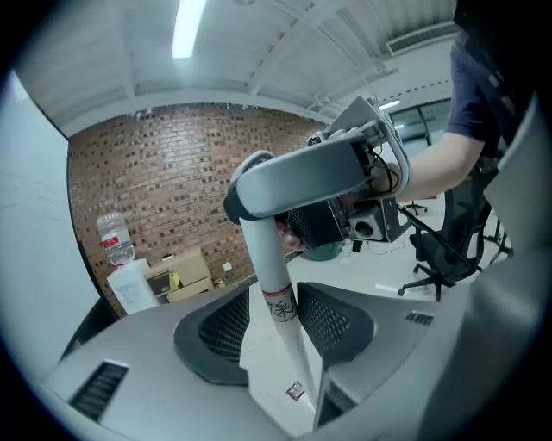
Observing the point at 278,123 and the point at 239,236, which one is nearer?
the point at 239,236

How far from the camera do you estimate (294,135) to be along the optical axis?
212.9 cm

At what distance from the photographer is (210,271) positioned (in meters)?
1.337

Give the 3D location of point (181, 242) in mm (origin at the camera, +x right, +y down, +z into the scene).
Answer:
(-937, 290, 1185)

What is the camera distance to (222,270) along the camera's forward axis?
1410mm

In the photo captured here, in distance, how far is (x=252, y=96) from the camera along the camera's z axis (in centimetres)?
166.6

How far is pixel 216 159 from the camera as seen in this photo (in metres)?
1.402

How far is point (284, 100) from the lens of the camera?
2.100 metres

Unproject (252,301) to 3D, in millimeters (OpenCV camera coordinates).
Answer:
(-218, 970, 1296)

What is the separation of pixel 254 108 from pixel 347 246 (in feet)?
8.571

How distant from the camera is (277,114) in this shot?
1.930 metres

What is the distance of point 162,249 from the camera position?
3.512 ft

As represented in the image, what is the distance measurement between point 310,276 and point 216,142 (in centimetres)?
200.3

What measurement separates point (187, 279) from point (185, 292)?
11.0 centimetres

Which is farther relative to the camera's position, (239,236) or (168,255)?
(239,236)

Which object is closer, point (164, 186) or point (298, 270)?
point (164, 186)

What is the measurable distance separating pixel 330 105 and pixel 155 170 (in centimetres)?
345.7
